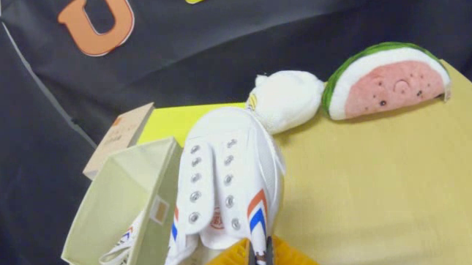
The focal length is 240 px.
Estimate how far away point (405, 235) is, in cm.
27.1
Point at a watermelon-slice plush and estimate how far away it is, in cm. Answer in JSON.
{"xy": [393, 77], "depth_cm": 40.4}
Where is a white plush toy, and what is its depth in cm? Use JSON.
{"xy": [282, 102], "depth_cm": 48.1}
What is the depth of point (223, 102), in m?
0.812
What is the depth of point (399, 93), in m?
0.417
